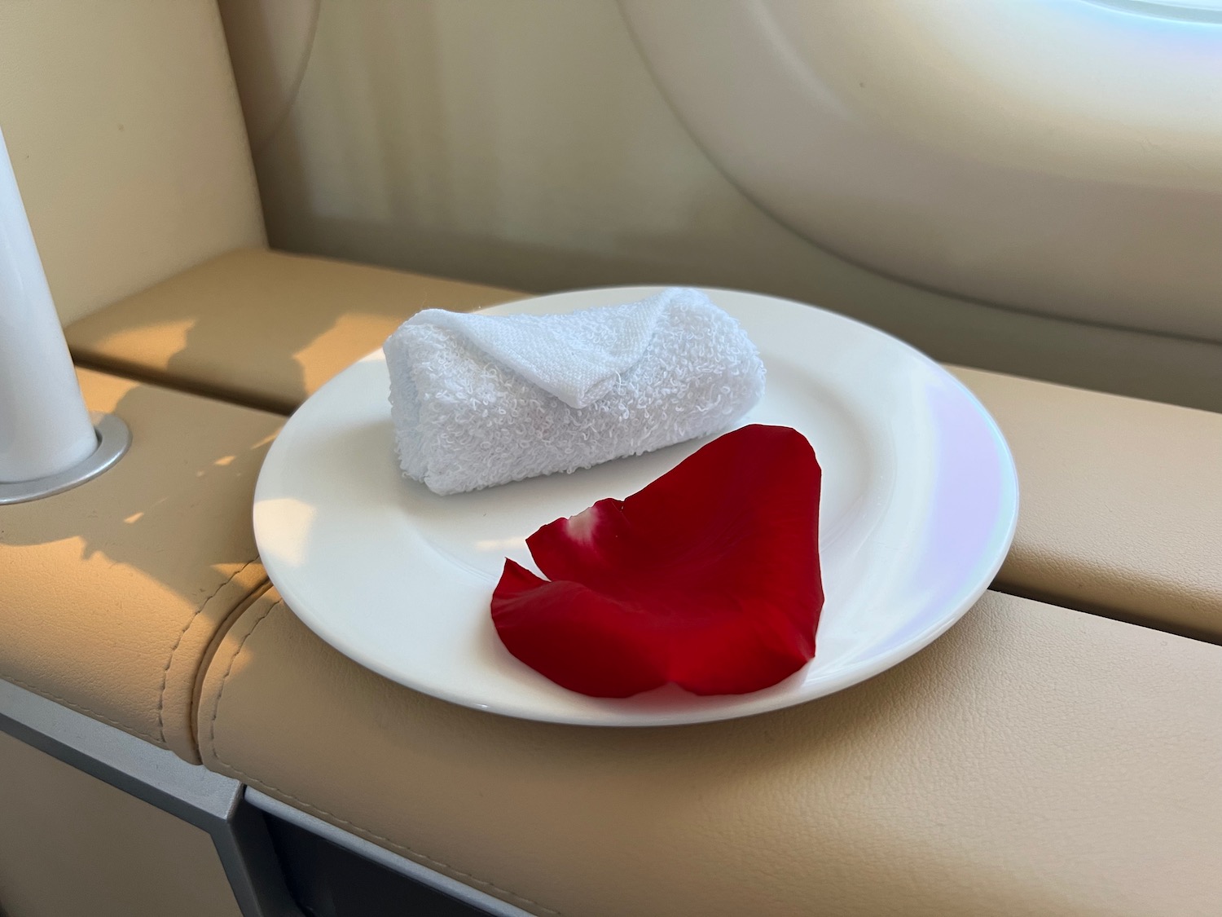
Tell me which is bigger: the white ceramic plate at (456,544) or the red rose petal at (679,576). The white ceramic plate.
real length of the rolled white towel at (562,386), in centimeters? 8.6 cm.
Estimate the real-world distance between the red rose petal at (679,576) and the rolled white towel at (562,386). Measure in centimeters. 5.3 cm.
